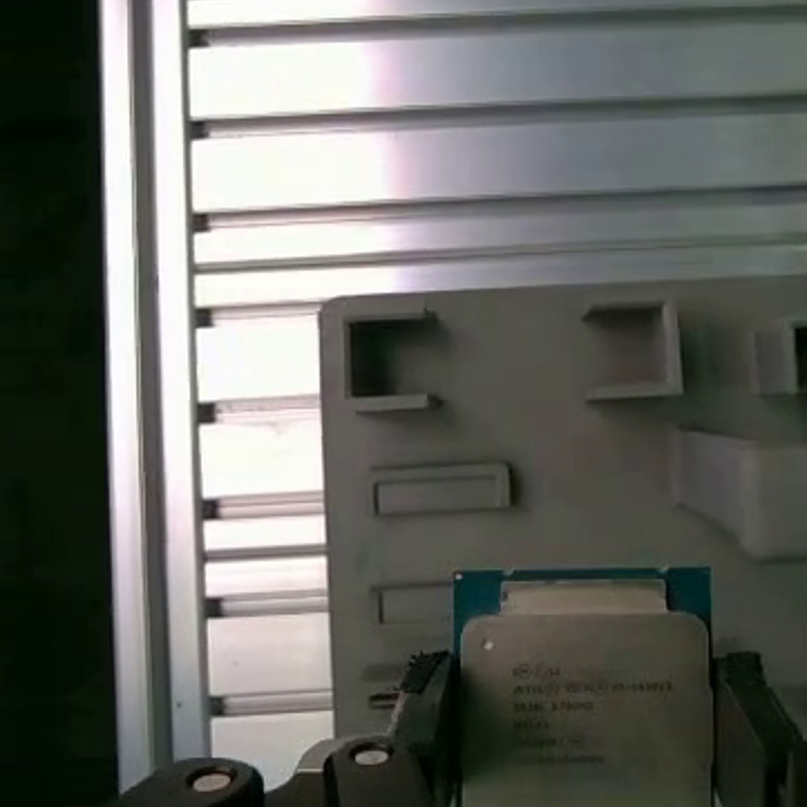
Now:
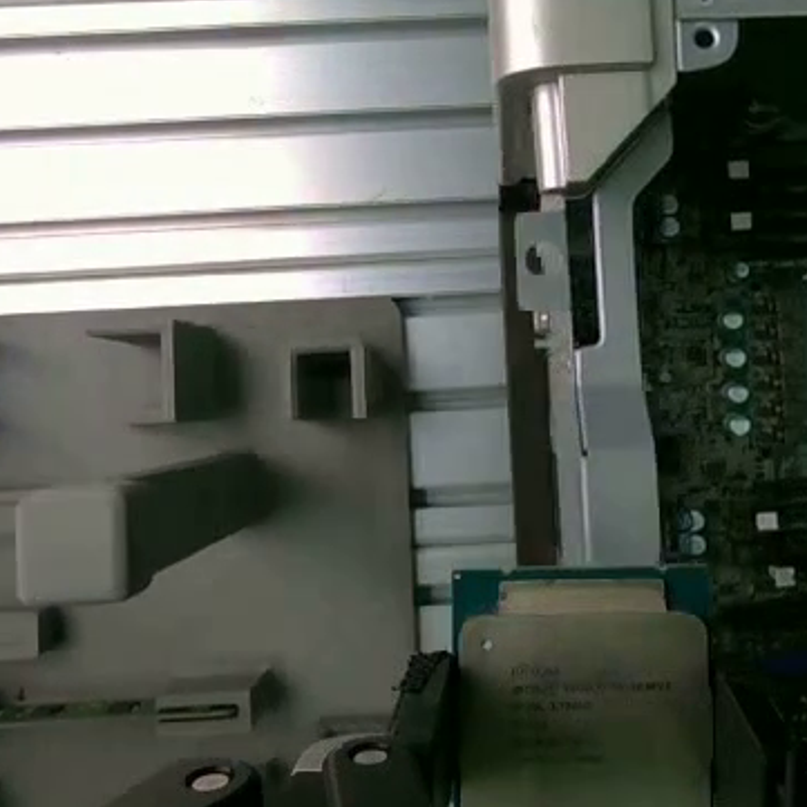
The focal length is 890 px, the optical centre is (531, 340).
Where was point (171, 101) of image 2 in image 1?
[618, 76]
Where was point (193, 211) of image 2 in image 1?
[643, 186]
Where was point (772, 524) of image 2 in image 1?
out of view
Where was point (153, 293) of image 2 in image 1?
[604, 268]
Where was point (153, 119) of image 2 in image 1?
[600, 94]
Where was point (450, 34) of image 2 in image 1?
out of view
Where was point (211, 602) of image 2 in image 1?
hidden
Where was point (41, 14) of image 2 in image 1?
out of view
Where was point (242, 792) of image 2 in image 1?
on the gripper
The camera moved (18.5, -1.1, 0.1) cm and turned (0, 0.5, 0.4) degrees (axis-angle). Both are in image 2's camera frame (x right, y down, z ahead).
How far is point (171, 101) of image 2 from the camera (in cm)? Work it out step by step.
Match in image 1: (618, 76)
Lens distortion: small
Corrected for the turn = (618, 76) rotated by (0, -0.5, -0.4) degrees = (608, 76)
Disparity in x = 608 - 171 = 437 px
Pixels from centre = 608 - 531 = 77 px
Depth = (focal length * move right - pixels from centre * move ahead) / disparity = (890 * 18.5 - 77 * 0.1) / 437 = (16465 - 7.7) / 437 = 16457.3 / 437 = 37.7 cm
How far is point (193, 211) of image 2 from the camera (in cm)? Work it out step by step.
Match in image 1: (643, 186)
Lens distortion: small
Corrected for the turn = (643, 186) rotated by (0, -0.5, -0.4) degrees = (634, 185)
Disparity in x = 634 - 193 = 441 px
Pixels from centre = 634 - 531 = 103 px
Depth = (focal length * move right - pixels from centre * move ahead) / disparity = (890 * 18.5 - 103 * 0.1) / 441 = (16465 - 10.3) / 441 = 16454.7 / 441 = 37.3 cm
